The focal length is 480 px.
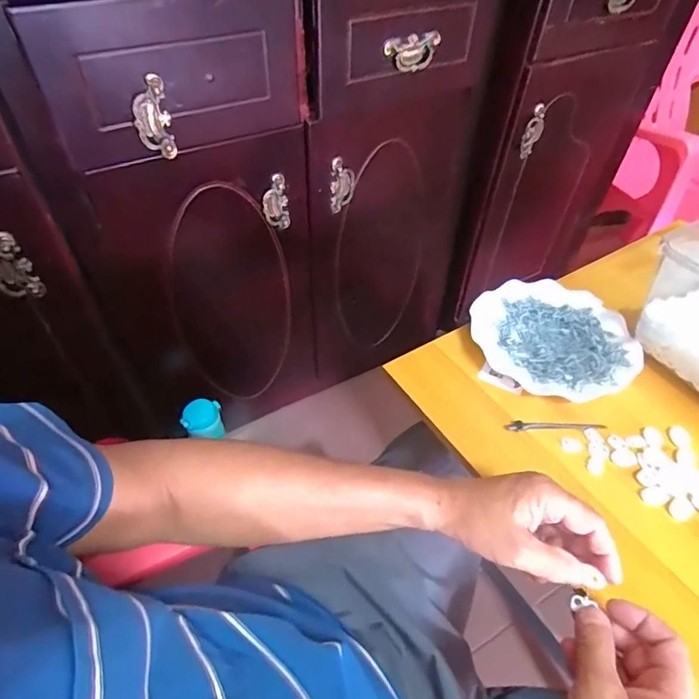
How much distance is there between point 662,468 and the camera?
46.6 centimetres

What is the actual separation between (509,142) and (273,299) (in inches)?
19.32

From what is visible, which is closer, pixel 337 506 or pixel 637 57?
pixel 337 506

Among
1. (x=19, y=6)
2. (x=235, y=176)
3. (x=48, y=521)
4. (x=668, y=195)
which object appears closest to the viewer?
(x=48, y=521)

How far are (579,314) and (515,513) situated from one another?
32.7cm

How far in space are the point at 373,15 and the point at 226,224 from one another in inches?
13.04

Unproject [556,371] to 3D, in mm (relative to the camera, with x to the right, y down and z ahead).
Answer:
(230, 24, 535)

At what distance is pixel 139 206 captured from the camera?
61.1 centimetres

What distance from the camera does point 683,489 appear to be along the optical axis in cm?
45.1

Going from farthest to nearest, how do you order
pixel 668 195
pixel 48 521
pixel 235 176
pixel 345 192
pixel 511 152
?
pixel 668 195, pixel 511 152, pixel 345 192, pixel 235 176, pixel 48 521

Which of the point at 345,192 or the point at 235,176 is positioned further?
the point at 345,192

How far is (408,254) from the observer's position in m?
1.006

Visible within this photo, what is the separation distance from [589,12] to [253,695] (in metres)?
0.928

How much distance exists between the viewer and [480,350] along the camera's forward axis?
22.03 inches

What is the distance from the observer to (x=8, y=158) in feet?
1.528

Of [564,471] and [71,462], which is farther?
[564,471]

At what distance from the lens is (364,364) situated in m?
1.143

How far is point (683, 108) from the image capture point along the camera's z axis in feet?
4.183

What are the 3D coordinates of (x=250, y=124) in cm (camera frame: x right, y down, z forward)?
(-12.6, -28.6, 61.2)

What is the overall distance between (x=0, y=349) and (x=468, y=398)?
570 millimetres

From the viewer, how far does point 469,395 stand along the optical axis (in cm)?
53.3

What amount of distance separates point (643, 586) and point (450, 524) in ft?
0.618

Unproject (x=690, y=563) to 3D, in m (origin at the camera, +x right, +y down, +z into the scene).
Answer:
(0.297, 0.186, 0.418)
